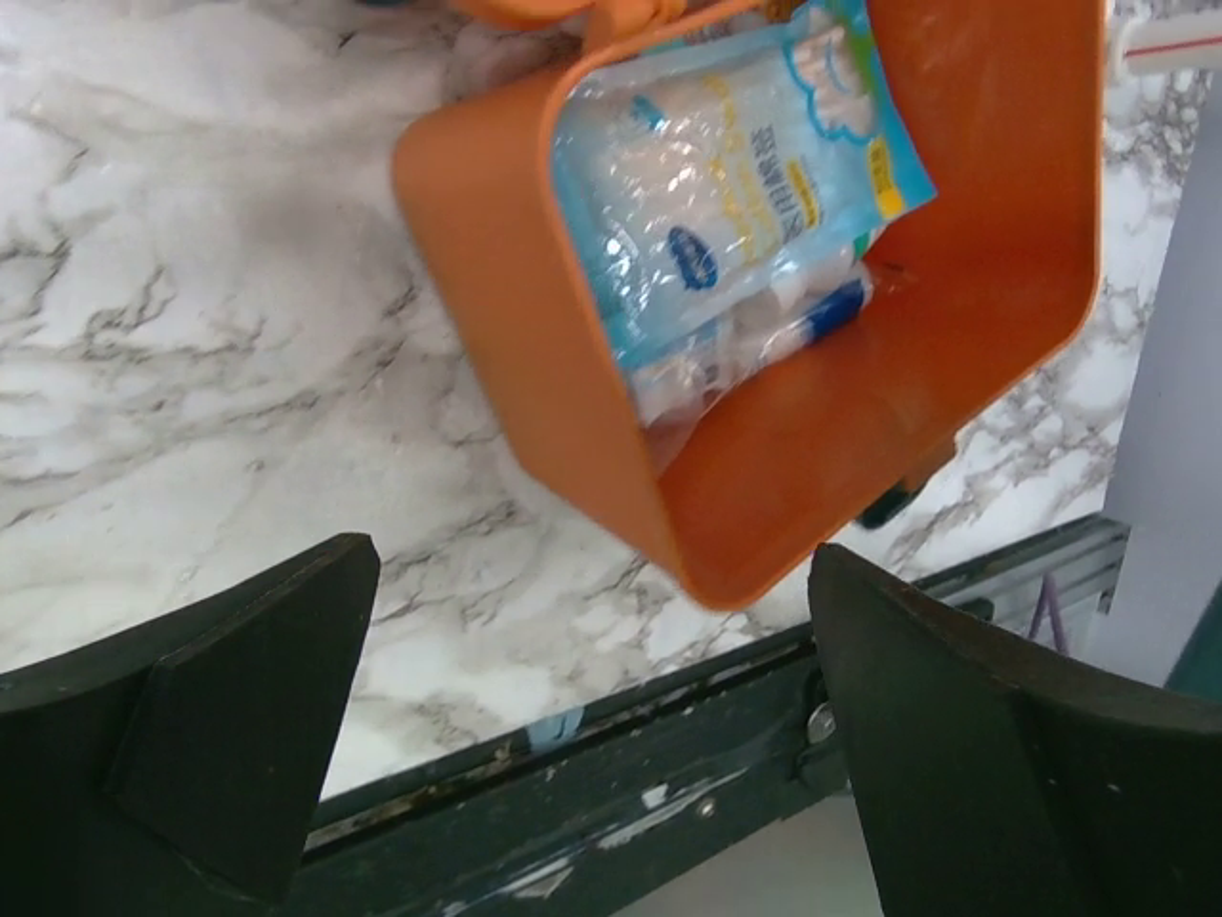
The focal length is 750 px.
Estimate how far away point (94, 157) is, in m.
0.210
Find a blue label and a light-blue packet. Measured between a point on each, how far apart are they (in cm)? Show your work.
Blue label: at (690, 253), depth ≈ 26.0 cm
Light-blue packet: at (722, 161), depth ≈ 26.3 cm
Offset across the image ≈ 3.6 cm
Depth offset = 26.3 − 26.0 = 0.3 cm
Straight-line distance = √(offset across the image² + depth offset²) = √(3.6² + 0.3²) = 3.6 cm
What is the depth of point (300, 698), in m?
0.116
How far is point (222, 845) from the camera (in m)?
0.093
